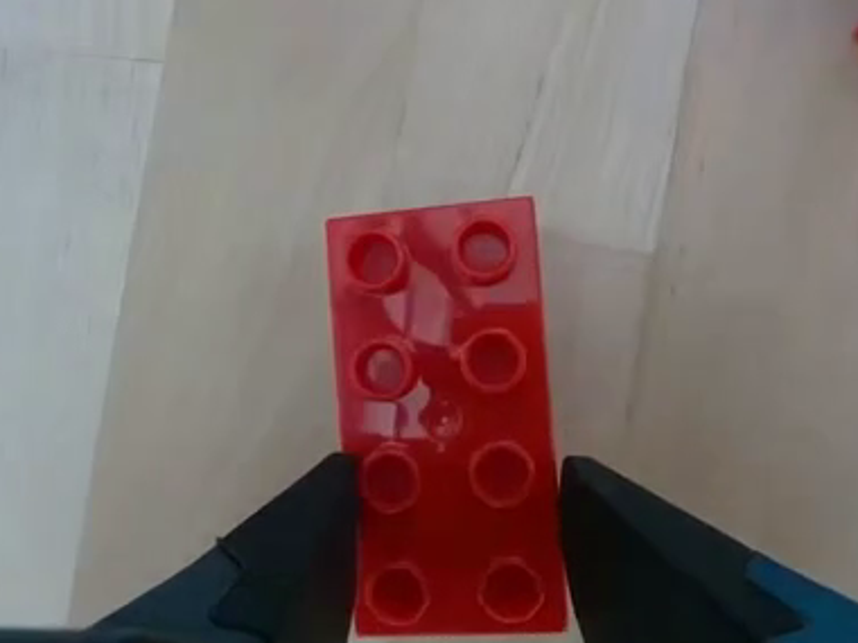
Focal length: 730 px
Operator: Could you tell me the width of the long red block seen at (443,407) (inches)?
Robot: 1.1 inches or so.
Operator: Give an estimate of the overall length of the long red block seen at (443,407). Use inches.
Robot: It's 2.2 inches long.
